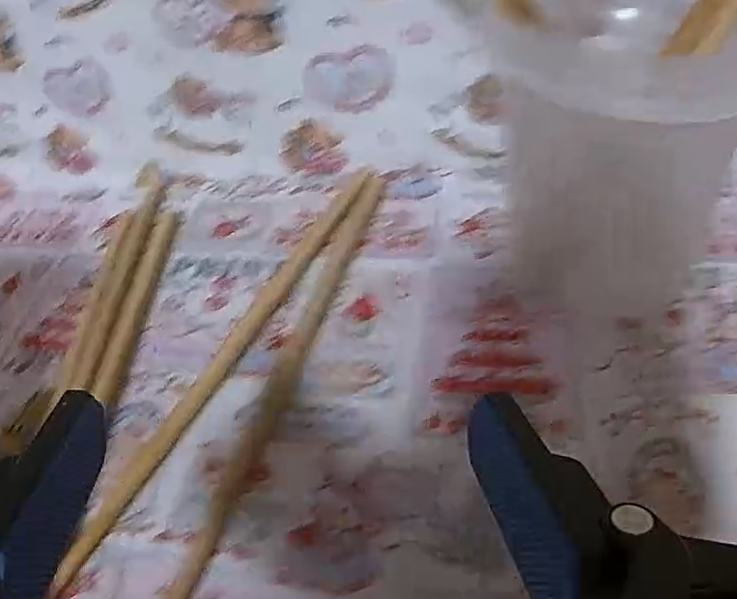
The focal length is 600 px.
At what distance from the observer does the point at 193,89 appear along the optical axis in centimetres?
24.3

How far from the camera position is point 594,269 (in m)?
0.188

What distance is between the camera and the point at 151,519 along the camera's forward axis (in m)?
0.170

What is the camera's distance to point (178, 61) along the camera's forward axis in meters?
0.232

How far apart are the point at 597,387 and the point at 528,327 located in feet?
0.110

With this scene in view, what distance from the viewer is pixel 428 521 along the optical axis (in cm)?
16.2

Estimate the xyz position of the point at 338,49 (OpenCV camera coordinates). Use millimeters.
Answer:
(-11, -101, 226)

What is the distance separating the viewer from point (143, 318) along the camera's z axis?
22.7cm

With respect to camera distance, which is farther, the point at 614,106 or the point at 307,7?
the point at 307,7

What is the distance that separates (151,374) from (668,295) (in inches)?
7.55

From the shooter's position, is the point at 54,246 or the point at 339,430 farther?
the point at 54,246

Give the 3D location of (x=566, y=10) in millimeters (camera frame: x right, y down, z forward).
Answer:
(78, -105, 195)

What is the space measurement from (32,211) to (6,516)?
0.271 meters

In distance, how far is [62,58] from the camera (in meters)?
0.230

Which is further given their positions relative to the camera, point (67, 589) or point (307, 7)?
point (307, 7)

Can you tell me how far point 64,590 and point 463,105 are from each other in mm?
238

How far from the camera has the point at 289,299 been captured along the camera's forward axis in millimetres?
226
